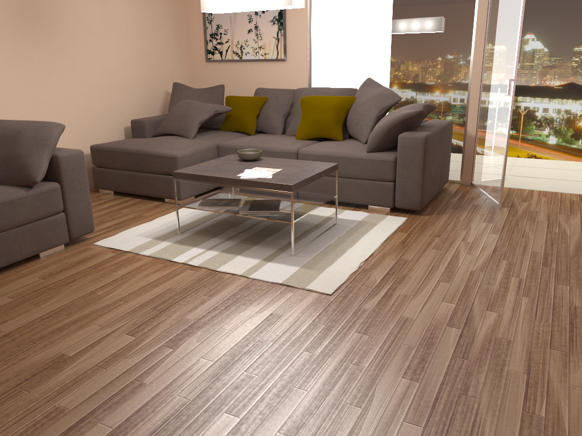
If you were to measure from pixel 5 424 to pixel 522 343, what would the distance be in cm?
244

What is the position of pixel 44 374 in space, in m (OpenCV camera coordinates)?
(-1.18, 0.75, 2.41)

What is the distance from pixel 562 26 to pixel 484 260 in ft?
22.2

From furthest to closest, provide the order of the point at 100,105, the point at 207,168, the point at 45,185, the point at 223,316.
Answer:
the point at 100,105, the point at 207,168, the point at 45,185, the point at 223,316

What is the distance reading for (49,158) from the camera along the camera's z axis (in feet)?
12.6

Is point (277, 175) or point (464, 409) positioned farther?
point (277, 175)

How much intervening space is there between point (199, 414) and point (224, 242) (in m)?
2.09

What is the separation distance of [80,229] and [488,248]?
128 inches

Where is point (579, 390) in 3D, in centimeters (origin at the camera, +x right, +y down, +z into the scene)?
(128, 77, 224)

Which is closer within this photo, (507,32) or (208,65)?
(507,32)

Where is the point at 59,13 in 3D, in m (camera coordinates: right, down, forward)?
(-2.43, -2.14, 5.29)

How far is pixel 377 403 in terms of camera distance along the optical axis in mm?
2173

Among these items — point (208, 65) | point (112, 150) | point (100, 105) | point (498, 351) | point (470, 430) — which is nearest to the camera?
point (470, 430)

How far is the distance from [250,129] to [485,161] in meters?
2.70

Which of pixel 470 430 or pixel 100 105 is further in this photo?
pixel 100 105

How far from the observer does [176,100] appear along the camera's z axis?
625 cm

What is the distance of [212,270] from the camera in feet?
11.7

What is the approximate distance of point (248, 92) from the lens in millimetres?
6854

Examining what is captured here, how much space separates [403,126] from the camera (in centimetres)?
469

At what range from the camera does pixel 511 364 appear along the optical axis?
7.98 feet

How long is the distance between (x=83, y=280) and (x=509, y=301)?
9.08 ft

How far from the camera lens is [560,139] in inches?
351

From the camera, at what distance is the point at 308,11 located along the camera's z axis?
6172mm
